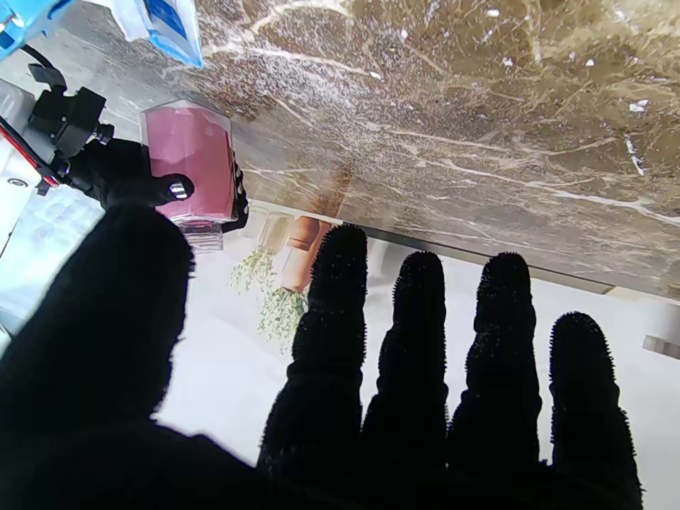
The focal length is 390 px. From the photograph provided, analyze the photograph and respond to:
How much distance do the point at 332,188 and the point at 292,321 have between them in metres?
0.38

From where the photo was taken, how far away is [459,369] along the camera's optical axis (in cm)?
60.5

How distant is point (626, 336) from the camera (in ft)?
1.64

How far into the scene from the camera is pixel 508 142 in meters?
0.23

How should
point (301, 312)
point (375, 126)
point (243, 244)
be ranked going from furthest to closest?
1. point (243, 244)
2. point (301, 312)
3. point (375, 126)

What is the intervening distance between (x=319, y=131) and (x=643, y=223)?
0.858 ft

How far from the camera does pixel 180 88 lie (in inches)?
14.19

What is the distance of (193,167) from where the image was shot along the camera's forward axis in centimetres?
37.2

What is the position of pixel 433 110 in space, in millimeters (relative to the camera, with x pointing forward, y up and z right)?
(233, 88, 57)

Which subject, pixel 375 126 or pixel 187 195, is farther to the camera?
pixel 187 195

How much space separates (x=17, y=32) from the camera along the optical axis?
0.21 meters

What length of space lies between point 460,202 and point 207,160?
24.2cm

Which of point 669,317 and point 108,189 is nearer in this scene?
point 108,189

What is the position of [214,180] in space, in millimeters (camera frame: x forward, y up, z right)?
(384, 70, -117)

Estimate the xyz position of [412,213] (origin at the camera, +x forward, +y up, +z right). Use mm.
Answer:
(468, 51, 90)

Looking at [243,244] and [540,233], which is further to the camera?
[243,244]

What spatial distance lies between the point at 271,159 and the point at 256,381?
1.646ft

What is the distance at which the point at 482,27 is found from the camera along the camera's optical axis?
160 mm

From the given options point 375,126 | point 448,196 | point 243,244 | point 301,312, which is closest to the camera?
point 375,126

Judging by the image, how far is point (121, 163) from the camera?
14.54 inches

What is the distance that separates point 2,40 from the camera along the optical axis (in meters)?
0.21

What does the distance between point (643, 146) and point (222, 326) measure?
837mm

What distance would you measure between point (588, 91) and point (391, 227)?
416 mm
